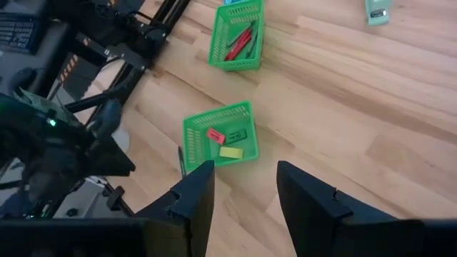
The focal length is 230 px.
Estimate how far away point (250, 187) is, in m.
0.455
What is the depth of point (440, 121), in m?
0.358
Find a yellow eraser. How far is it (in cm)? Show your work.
Position in the image: (229, 152)
Endpoints: (219, 151), (243, 154)
Span in the image = √((243 − 219)² + (154 − 151)²) = 24 px
Actual span ≈ 5.0 cm
Distance = focal length × actual span / span in the image = 230 × 5.0 / 24 = 47.9 cm
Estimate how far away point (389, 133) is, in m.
0.382
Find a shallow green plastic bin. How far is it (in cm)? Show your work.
Position in the image: (229, 118)
Endpoints: (183, 144), (254, 129)
Span in the image = √((254 − 183)² + (144 − 129)²) = 73 px
Actual span ≈ 15.0 cm
Distance = focal length × actual span / span in the image = 230 × 15.0 / 73 = 47.3 cm
